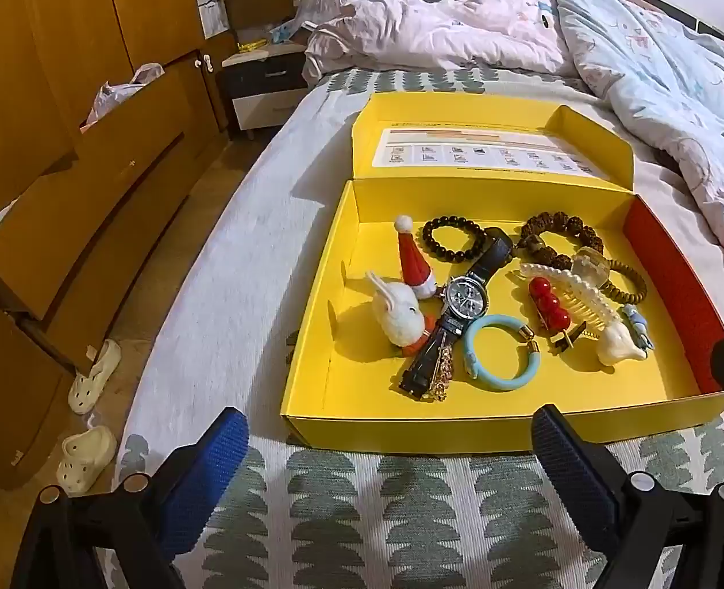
Report the point-to-point distance between the wristwatch located at [465, 297] and the white bunny located at [399, 312]. In mm, please. Answer: About 69 mm
How much is the distance from the red bead stick located at [549, 303] to the open yellow box located at [358, 429] in mm? Answer: About 180 mm
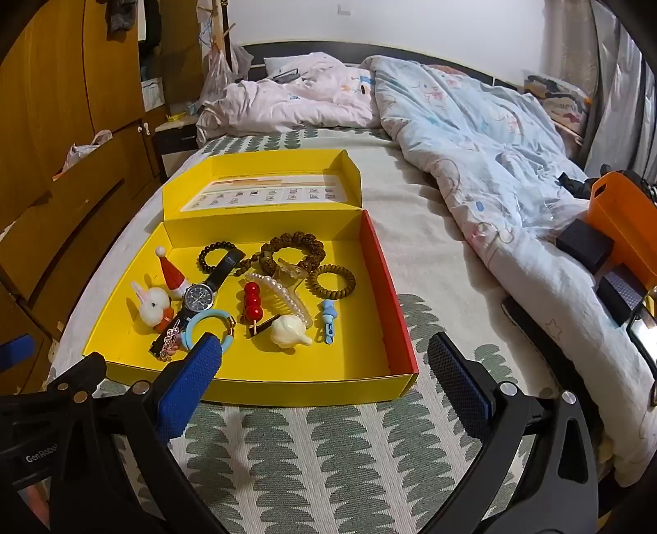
Report the point-to-point distance between the open yellow box located at [312, 390] and point [297, 160]. In mm, please. Answer: About 511 mm
How much is the distance from the red bead stick located at [253, 306] to the rumpled quilt located at [472, 136] in mm? Answer: About 1048 mm
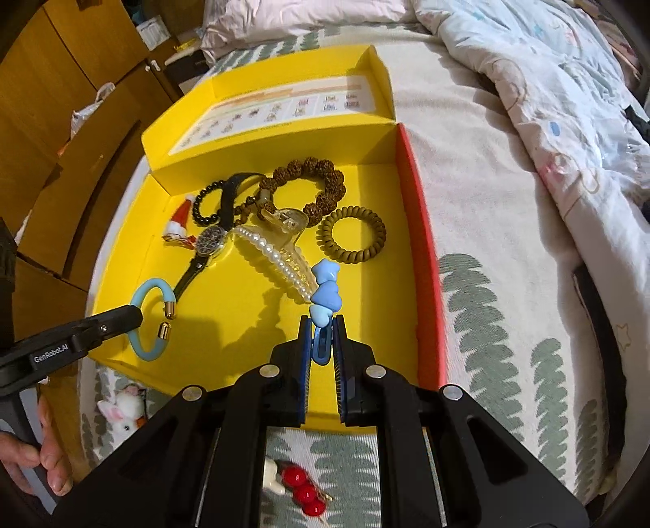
Report the point-to-point distance between the blue hair clip located at [324, 291] and the open yellow box located at [260, 325]. In mm, please. Answer: About 98 mm
How much is the distance from point [203, 178] to point [415, 270] in mm? Answer: About 275 mm
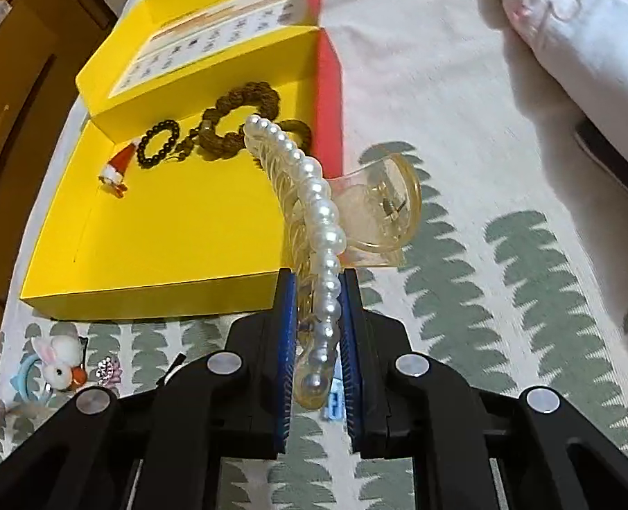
Report the point-to-point distance between the yellow box located at [157, 230] and point [589, 377]. In mm, please. Answer: About 385 mm
How much is the distance from point [475, 93] to point [365, 503] in mm? Answer: About 330 mm
